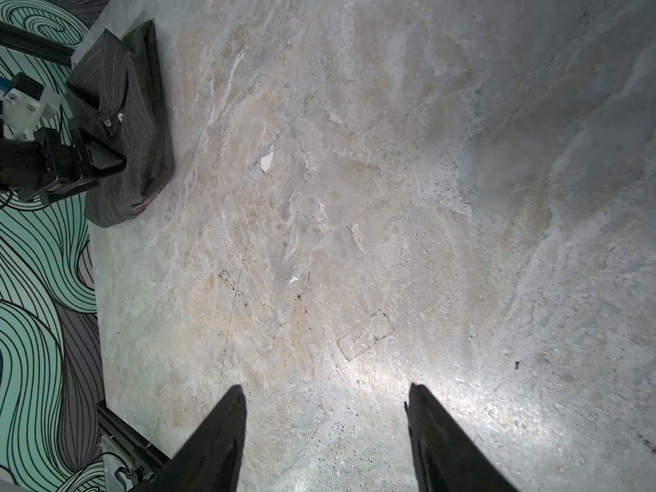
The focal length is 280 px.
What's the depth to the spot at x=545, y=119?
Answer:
6.0 inches
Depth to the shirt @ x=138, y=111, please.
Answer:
14.4 inches
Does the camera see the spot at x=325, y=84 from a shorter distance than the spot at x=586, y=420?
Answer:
no
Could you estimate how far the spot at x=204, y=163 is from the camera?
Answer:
13.1 inches
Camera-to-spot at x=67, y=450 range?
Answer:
23.7 inches
